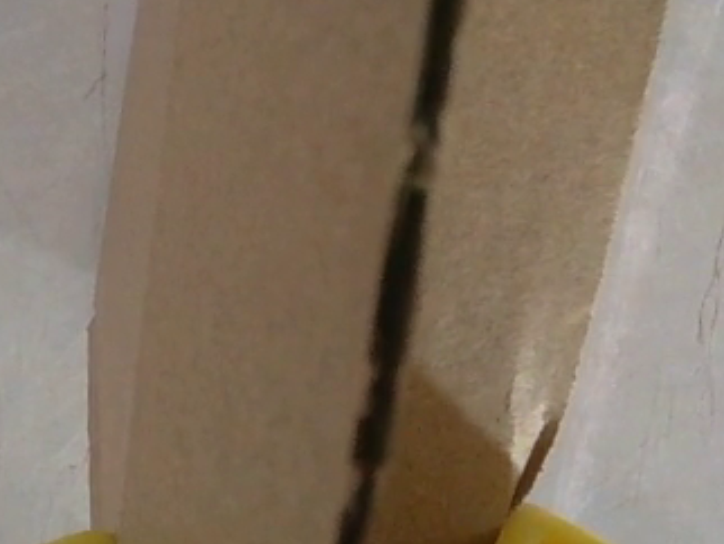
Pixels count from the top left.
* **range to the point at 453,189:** 68 mm.
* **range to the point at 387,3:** 62 mm.
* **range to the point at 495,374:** 76 mm.
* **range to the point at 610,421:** 234 mm.
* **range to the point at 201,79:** 76 mm.
